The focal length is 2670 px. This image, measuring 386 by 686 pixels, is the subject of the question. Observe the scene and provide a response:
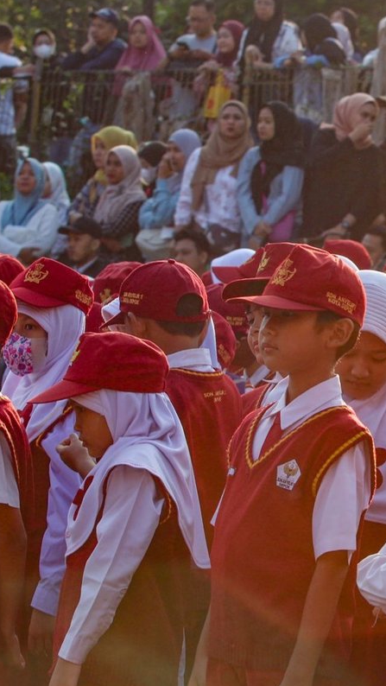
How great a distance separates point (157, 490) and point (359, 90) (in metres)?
18.1

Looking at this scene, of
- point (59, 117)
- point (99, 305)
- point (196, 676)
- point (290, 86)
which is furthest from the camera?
point (59, 117)

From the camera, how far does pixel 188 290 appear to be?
940cm

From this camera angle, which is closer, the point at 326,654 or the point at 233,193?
the point at 326,654

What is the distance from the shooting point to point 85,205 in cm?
2489

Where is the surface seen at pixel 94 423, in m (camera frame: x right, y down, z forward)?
(-0.30, 0.25, 8.12)

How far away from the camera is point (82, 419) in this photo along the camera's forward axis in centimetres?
818

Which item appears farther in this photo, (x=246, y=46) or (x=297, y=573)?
(x=246, y=46)

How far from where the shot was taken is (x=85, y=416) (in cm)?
816

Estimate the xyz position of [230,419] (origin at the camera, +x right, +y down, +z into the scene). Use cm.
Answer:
(14, 28, 976)

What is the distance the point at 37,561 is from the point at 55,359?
3.47 ft

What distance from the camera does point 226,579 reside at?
7325mm

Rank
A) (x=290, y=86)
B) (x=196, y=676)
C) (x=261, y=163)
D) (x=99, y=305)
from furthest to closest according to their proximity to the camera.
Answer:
(x=290, y=86) → (x=261, y=163) → (x=99, y=305) → (x=196, y=676)

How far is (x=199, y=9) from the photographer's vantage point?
2993 cm

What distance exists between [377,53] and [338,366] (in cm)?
1623

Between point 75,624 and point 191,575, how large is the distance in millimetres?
981

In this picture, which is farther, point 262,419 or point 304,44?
point 304,44

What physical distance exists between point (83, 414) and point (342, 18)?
2296 cm

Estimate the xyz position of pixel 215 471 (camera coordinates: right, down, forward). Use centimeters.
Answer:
(8, 47, 975)

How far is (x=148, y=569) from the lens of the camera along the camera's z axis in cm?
799

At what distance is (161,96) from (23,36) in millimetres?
18405

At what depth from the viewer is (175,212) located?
23.6 metres

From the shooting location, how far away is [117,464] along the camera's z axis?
7770 millimetres
